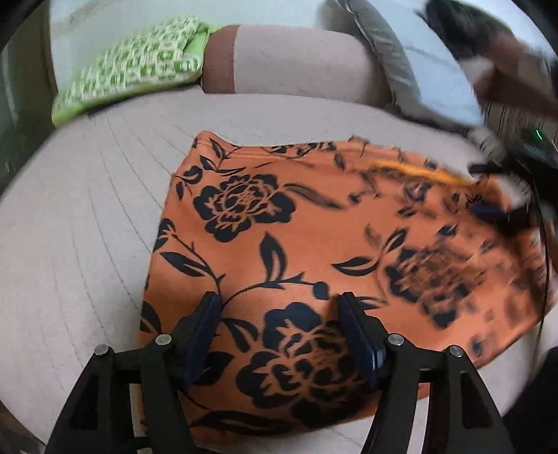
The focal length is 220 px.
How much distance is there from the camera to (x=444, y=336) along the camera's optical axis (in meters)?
0.092

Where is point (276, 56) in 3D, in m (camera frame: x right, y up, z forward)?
(-0.004, 0.393, 0.407)

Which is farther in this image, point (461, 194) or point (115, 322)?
point (461, 194)

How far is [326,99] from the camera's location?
0.457 meters

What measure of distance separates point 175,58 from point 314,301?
60.8 centimetres

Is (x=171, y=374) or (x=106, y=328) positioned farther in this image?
(x=106, y=328)

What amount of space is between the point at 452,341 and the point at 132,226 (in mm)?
267

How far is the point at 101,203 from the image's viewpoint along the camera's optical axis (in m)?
0.202

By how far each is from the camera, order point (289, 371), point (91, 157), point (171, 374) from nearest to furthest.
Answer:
1. point (171, 374)
2. point (289, 371)
3. point (91, 157)

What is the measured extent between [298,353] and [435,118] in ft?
1.794

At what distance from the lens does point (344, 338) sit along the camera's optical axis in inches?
3.87

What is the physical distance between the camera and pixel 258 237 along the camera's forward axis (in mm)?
135

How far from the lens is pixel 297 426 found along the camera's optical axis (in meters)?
0.071

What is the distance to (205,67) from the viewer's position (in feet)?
1.364

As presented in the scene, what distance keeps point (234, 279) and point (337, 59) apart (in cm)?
53.9

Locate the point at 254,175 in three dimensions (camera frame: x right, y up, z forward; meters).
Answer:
(-0.020, 0.043, 0.180)

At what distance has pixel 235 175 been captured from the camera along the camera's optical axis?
0.185 metres
